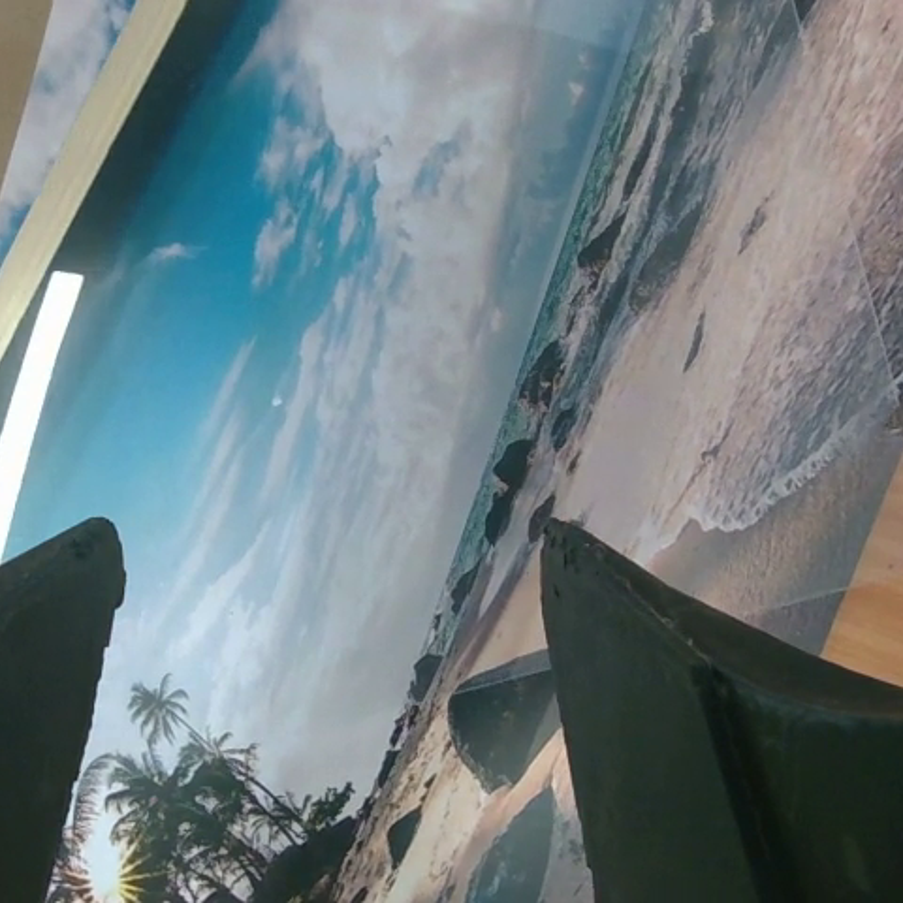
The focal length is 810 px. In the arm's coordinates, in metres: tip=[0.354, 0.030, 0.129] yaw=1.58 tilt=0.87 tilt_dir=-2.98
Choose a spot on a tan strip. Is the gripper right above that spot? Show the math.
Tan strip: pixel (136, 38)
Spot straight below the gripper: (401, 496)
Error right in the image: about -0.087 m
Error up in the image: about 0.153 m
Image right, in the arm's axes = (cos(yaw), sin(yaw)) = (cos(1.58), sin(1.58)) = (-0.009, 1.000)
Image up, in the arm's axes = (-sin(yaw), cos(yaw)) = (-1.000, -0.009)
Move = error right * image right + error up * image up = -0.087 * (-0.009, 1.000) + 0.153 * (-1.000, -0.009) = (-0.152, -0.088) m
New position = tip + move = (0.354, 0.030) + (-0.152, -0.088) = (0.202, -0.058) m
Distance to move = sqrt((-0.152)^2 + (-0.088)^2) = 0.176 m
Lined up (within 0.02 m)? 0.176 >= 0.02, so no
